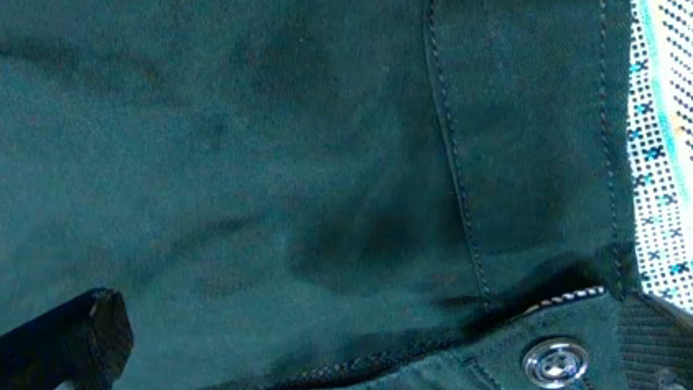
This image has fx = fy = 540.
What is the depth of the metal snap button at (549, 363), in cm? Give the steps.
True size ≈ 1.6 cm
Endpoints: (522, 363), (588, 363)
Apparent size = 588 − 522 = 66 px
Distance = focal length × true size ÷ apparent size = 540 × 1.6 ÷ 66 = 13.1 cm
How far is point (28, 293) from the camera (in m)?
0.172
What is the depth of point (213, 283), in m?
0.153
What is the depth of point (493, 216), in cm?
13.2
